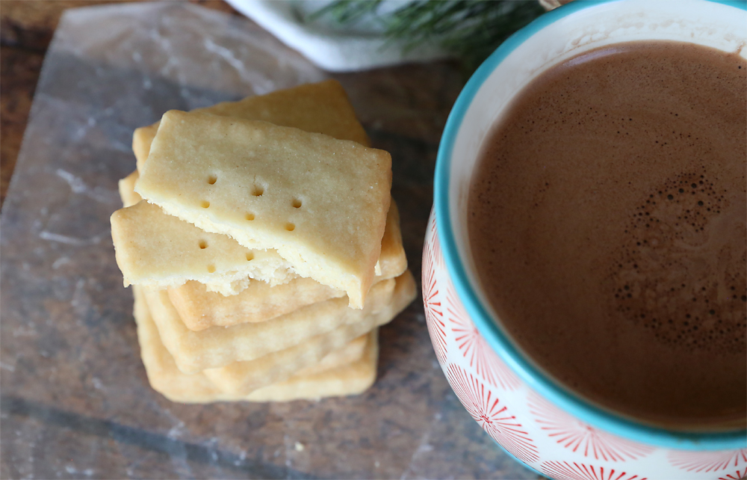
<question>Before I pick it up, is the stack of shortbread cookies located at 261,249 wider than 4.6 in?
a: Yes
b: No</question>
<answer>b</answer>
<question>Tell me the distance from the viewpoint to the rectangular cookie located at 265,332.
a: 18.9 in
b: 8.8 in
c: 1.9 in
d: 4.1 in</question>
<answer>b</answer>
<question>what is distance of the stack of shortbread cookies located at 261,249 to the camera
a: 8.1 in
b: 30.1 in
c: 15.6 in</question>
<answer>a</answer>
